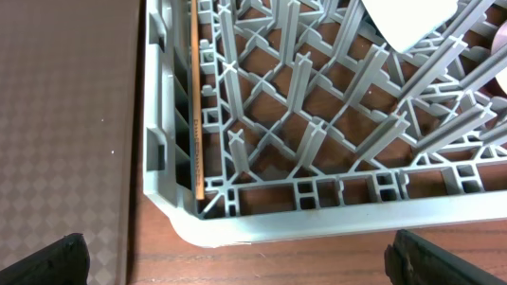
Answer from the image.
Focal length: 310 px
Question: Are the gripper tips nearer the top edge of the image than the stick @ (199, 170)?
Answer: no

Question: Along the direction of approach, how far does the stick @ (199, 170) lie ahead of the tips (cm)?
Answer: 16.8 cm

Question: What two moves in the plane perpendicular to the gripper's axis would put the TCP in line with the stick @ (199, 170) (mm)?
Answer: left 31 mm / down 62 mm

